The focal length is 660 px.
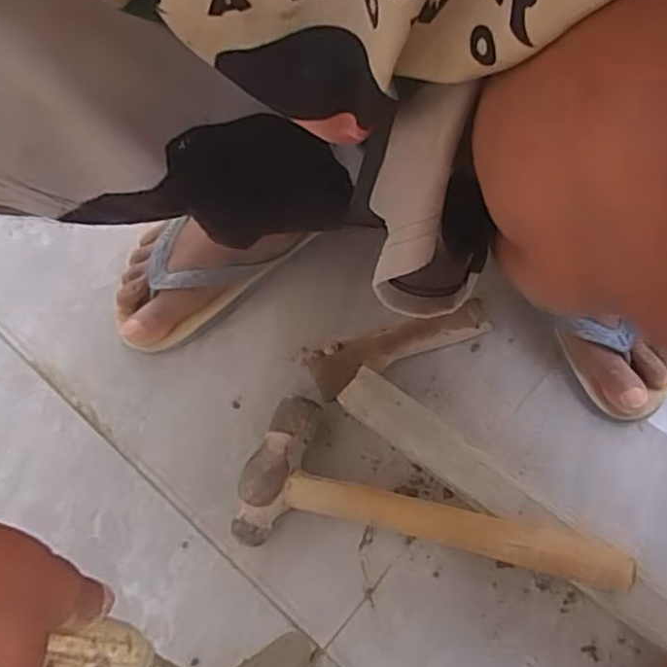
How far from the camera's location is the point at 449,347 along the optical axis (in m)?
0.589

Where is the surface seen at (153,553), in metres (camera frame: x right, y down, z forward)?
(-0.135, 0.176, 0.566)

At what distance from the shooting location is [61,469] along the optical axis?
61.4 cm

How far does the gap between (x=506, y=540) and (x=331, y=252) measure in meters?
0.322

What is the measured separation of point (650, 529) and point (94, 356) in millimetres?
511

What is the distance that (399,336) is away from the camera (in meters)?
0.591

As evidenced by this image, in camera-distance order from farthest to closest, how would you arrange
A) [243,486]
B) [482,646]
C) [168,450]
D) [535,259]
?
[168,450]
[243,486]
[482,646]
[535,259]

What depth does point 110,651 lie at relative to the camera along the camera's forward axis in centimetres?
34.2

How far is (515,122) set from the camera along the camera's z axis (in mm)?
213

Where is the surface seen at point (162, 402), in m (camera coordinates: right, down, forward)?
(-0.142, 0.061, 0.628)

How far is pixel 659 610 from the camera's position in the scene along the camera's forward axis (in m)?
0.422

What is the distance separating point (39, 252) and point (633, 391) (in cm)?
59.4

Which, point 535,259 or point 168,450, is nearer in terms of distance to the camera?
point 535,259

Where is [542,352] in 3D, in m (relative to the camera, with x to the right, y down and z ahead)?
(0.191, 0.017, 0.566)

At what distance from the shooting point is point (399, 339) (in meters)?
0.590

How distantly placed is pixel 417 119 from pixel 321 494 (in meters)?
0.318

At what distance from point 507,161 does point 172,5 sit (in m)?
0.123

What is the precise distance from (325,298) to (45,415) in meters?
0.264

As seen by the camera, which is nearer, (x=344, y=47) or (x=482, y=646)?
(x=344, y=47)

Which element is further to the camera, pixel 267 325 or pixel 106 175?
pixel 267 325

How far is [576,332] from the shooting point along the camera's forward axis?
0.527 m

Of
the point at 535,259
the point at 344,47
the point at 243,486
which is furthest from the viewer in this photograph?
the point at 243,486

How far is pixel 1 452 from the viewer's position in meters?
0.635
